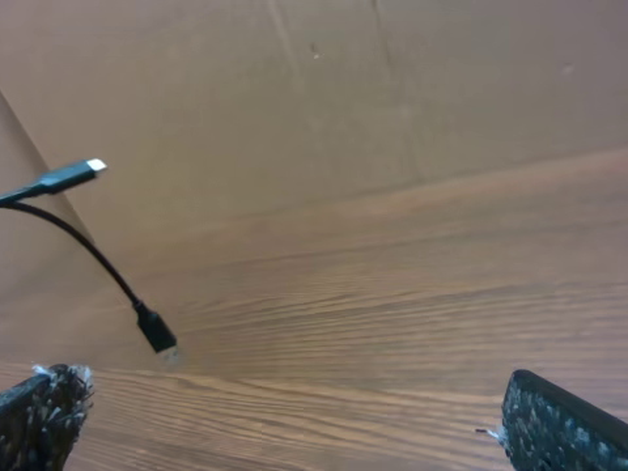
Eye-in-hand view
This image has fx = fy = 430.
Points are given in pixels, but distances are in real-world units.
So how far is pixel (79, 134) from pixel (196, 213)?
30.0cm
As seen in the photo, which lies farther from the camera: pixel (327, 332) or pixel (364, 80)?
pixel (364, 80)
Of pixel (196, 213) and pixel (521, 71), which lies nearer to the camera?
pixel (521, 71)
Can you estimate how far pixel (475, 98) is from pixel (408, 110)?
8.6cm
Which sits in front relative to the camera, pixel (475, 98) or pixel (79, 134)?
pixel (475, 98)
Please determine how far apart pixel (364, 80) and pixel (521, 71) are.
19.4cm
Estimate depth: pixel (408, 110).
58.4cm
